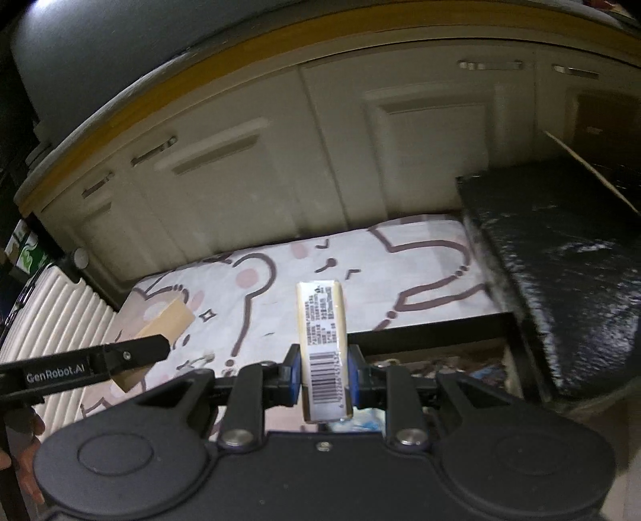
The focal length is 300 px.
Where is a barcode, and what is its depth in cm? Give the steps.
Position in the image: (326, 378)
Edge pixels: (311, 378), (339, 376)
Size in pixels = sqrt((339 - 311)**2 + (378 - 376)**2) = 28 px
Real size ~ 1.1 cm
Depth = focal length * real size / size in pixels = 300 * 1.1 / 28 = 11.8 cm
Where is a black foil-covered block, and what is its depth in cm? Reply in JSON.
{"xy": [560, 261], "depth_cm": 25.5}
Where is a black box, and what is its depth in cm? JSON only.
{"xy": [436, 341], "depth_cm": 29.3}
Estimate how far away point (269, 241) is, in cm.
54.5
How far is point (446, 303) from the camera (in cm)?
36.3
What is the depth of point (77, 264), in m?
0.480
